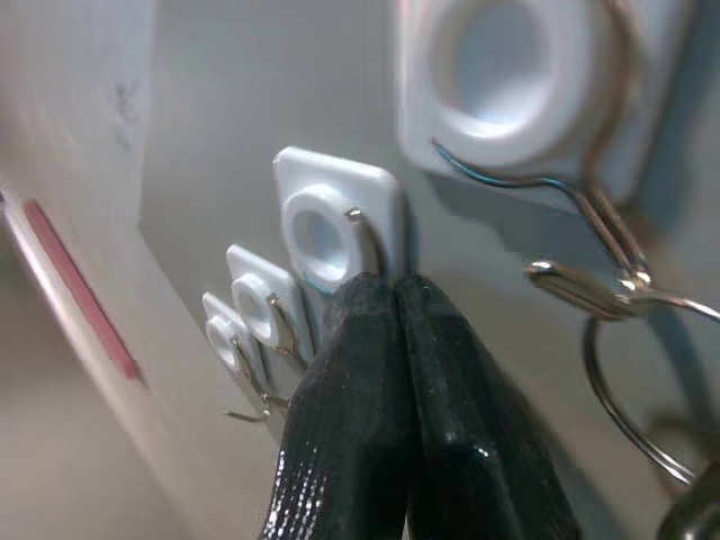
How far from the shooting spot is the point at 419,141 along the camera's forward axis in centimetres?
8.0

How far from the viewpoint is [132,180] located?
0.24 metres

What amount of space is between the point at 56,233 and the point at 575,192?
2.164ft

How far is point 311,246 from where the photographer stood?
12.2cm

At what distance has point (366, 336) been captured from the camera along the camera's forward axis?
2.85 inches

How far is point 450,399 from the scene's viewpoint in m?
0.06

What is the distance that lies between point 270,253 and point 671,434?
0.12 m

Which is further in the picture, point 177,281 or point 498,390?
point 177,281

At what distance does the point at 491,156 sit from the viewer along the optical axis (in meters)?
0.07

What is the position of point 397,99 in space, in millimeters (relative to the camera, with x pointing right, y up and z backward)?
(6, 30, -83)

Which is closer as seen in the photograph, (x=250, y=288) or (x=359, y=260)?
(x=359, y=260)

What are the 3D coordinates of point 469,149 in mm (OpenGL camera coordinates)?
(17, 18, -71)

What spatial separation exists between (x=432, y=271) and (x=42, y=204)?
612 millimetres

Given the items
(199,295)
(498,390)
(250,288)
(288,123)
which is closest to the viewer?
(498,390)

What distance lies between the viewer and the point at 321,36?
0.298ft

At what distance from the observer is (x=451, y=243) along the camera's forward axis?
0.09 m

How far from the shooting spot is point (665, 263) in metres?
0.06

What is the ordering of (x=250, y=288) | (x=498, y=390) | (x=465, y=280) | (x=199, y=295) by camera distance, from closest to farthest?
1. (x=498, y=390)
2. (x=465, y=280)
3. (x=250, y=288)
4. (x=199, y=295)

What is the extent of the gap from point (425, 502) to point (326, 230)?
0.07 m

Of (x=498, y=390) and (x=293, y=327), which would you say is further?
(x=293, y=327)

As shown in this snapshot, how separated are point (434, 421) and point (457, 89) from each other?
48mm

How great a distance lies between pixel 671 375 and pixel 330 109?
0.262 feet

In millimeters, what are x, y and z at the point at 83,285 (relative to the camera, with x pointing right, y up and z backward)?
(-353, -25, -572)
